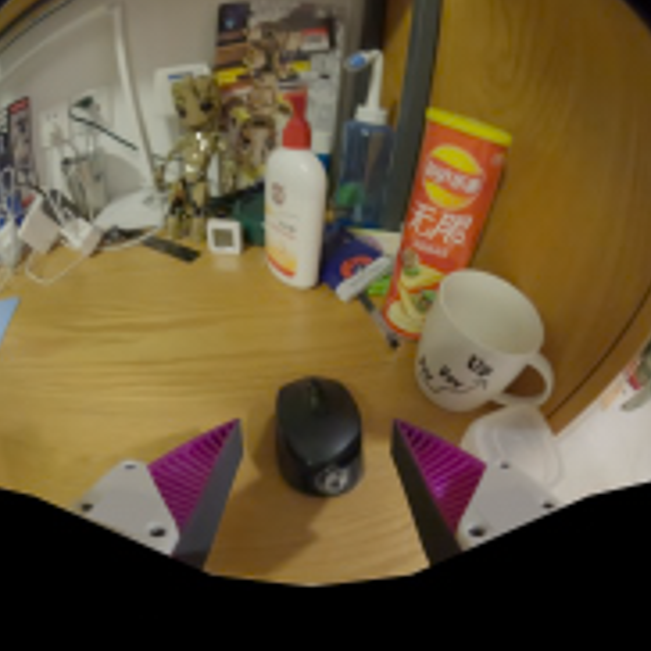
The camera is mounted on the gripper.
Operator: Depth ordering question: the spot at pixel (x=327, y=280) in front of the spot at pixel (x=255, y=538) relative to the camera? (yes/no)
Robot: No
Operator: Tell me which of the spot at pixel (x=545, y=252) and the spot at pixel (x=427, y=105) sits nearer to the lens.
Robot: spot at pixel (x=545, y=252)
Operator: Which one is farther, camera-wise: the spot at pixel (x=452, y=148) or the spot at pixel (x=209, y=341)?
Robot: spot at pixel (x=209, y=341)
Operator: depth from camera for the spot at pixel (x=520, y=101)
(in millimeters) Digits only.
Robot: 174
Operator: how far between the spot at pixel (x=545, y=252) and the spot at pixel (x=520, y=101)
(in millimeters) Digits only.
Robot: 136
